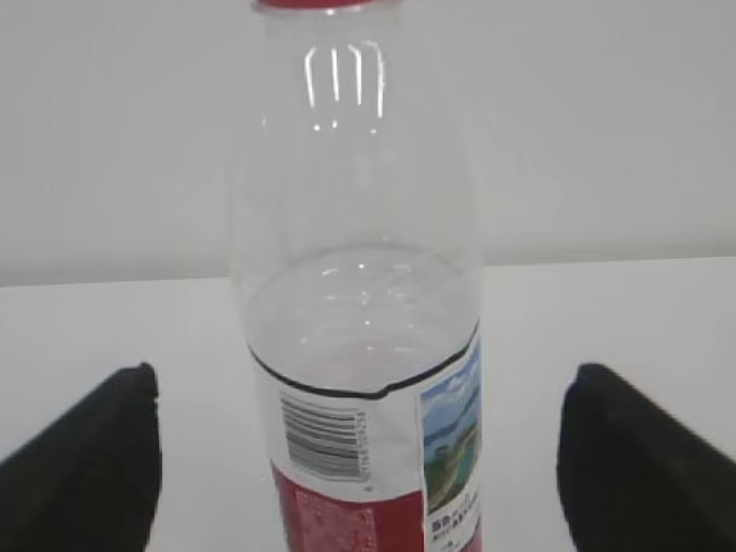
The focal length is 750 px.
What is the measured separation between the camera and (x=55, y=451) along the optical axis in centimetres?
8.9

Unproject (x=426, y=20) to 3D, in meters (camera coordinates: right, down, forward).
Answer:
(0.029, -0.129, 0.373)

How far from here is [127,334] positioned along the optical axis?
1.325ft

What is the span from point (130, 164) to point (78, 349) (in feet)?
0.350

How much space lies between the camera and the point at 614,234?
0.441 metres

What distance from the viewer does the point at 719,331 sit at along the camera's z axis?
375 mm

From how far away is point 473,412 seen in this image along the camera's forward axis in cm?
20.1

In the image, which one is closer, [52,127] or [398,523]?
[398,523]

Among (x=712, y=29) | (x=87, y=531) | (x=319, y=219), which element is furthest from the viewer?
(x=712, y=29)

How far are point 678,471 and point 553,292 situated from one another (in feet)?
1.099

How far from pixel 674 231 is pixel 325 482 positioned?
1.049 ft

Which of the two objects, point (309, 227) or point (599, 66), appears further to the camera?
point (599, 66)

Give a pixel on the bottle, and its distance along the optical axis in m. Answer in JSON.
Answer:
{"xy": [368, 401], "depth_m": 0.176}

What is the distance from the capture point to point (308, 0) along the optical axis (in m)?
0.141

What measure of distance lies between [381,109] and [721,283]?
0.205 m

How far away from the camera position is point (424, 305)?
0.173 m

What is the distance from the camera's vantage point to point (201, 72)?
392mm

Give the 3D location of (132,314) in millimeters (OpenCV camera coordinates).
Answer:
(-131, 21, 418)
